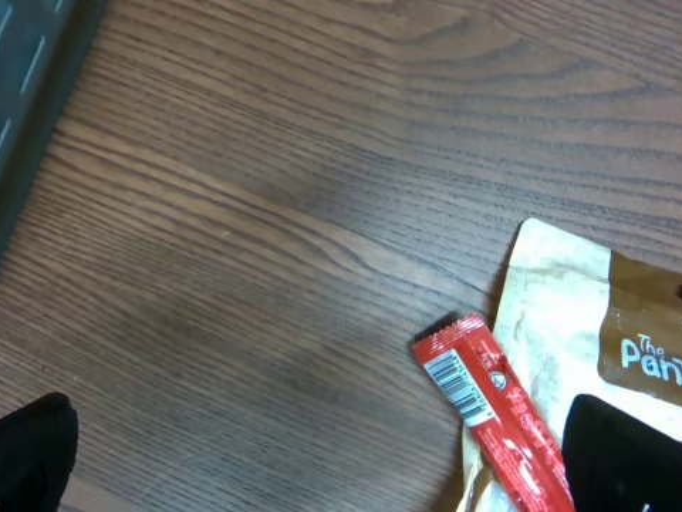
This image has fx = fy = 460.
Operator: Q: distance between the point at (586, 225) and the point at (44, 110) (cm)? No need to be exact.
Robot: 26 centimeters.
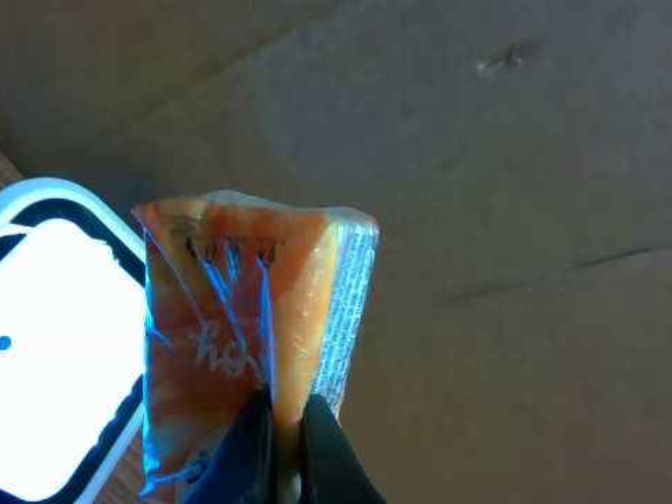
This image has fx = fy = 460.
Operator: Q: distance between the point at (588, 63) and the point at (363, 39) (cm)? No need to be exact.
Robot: 8 centimeters.
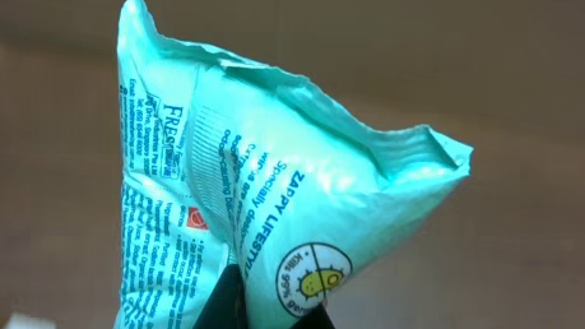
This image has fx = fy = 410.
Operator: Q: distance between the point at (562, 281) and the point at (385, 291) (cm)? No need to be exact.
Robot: 19 centimeters.
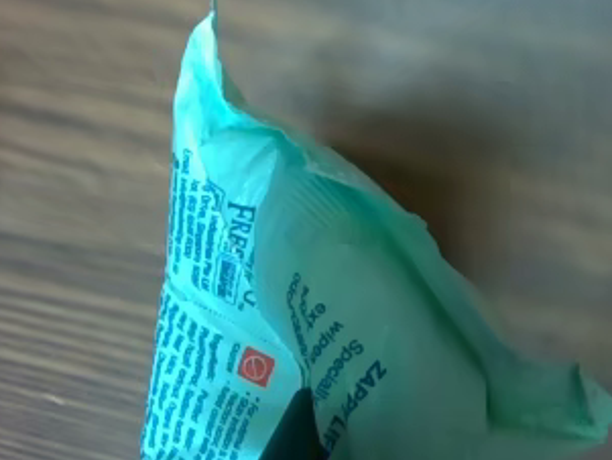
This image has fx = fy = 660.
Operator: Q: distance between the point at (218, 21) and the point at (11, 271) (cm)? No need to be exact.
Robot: 9 centimeters.
